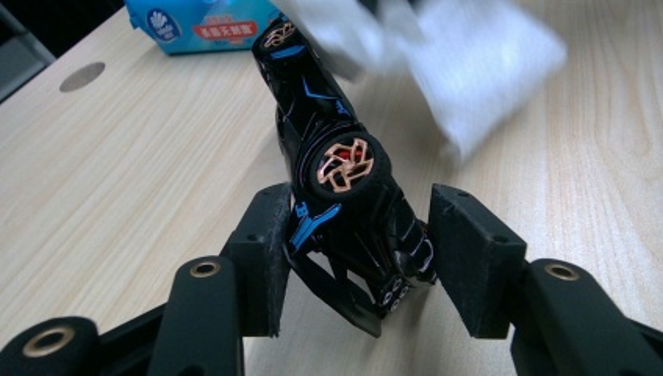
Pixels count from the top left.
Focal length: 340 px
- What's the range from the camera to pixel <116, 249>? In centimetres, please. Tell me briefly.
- Looks like 18.9 cm.
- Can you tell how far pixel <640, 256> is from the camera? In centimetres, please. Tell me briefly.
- The camera is 12.3 cm from pixel <640, 256>.
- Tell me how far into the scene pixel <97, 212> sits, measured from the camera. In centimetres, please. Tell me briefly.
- It's about 21.2 cm away.
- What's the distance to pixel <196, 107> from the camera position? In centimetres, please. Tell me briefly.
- Pixel <196, 107> sits about 25.7 cm away.
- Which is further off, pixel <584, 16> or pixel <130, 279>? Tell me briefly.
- Pixel <584, 16> is further away.
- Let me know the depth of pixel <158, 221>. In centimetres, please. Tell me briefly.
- It's roughly 19.4 cm from the lens.
